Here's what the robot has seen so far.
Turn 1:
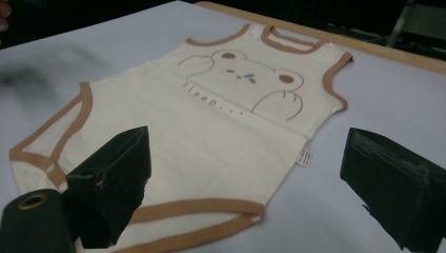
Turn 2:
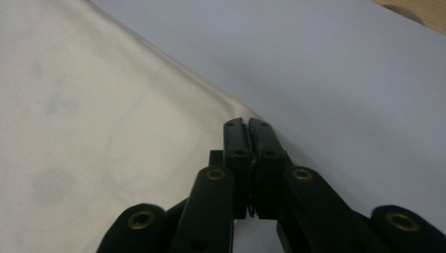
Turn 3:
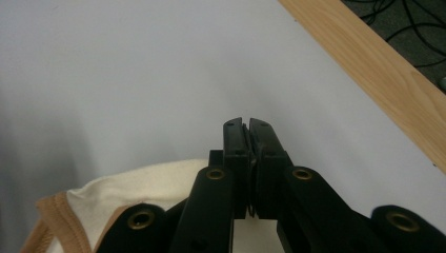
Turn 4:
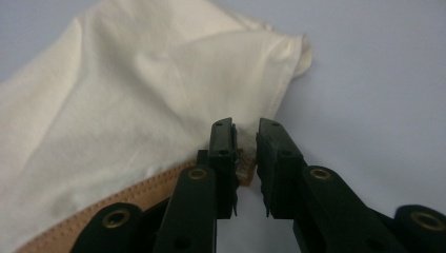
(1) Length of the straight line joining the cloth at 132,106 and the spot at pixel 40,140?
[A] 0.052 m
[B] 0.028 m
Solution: [A]
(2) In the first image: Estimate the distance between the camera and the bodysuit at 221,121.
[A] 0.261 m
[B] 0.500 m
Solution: [A]
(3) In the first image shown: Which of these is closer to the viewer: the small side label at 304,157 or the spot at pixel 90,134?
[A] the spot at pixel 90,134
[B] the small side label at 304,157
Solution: [B]
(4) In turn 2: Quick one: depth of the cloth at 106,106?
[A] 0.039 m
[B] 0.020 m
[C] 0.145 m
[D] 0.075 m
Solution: [C]
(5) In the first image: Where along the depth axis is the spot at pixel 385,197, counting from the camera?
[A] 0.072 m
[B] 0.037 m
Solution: [A]
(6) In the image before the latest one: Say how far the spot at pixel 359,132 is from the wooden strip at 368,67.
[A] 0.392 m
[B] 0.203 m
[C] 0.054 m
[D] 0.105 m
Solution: [D]
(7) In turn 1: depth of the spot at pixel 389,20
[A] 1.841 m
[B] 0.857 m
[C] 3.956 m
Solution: [A]
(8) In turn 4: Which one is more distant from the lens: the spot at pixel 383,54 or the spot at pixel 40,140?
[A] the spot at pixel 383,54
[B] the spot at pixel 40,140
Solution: [A]
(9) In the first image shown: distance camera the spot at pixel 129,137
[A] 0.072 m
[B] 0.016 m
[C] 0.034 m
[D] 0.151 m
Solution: [A]
